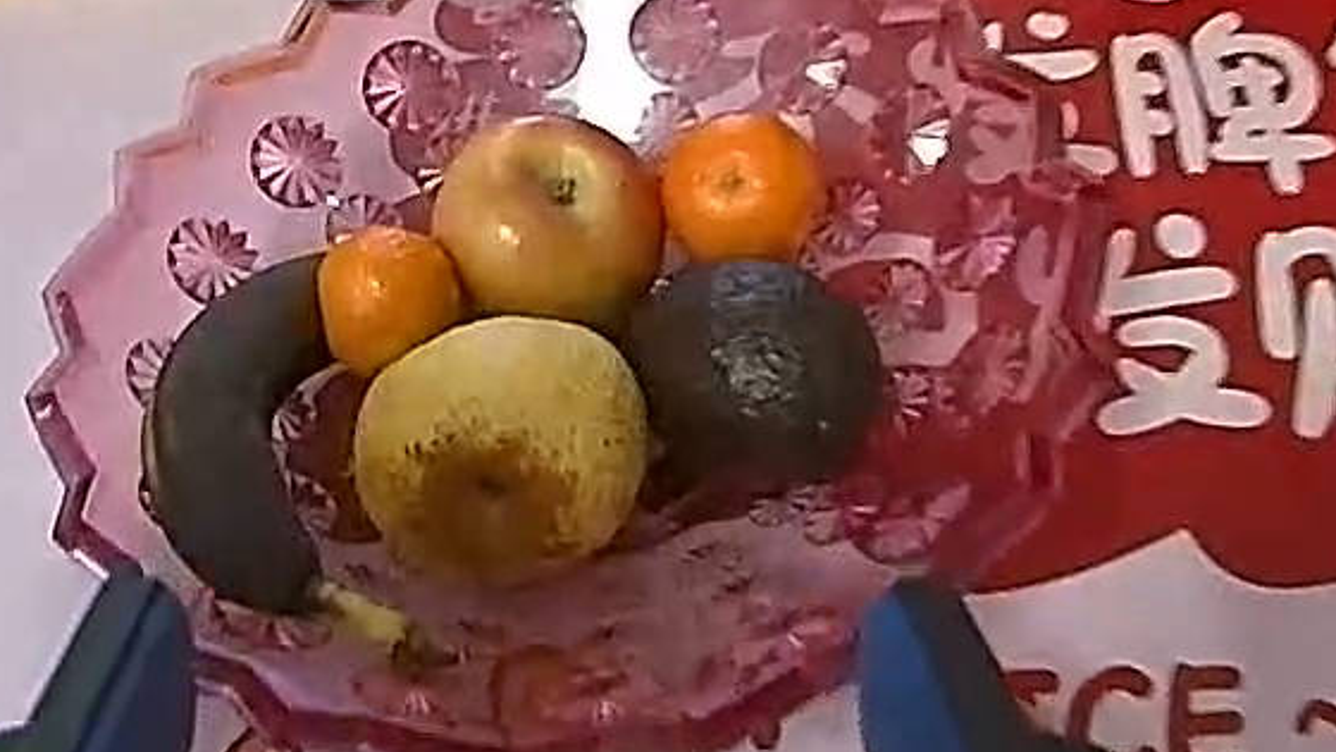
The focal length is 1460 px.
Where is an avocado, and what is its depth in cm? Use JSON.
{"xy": [755, 376], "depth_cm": 34.6}
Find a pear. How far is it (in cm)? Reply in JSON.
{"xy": [499, 447], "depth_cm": 33.6}
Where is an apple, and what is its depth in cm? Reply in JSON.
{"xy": [552, 220], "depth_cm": 39.1}
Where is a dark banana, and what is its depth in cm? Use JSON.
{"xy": [225, 423], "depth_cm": 35.5}
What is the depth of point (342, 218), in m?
0.45
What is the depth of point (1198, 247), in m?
0.41
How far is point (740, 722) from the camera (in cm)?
27.4
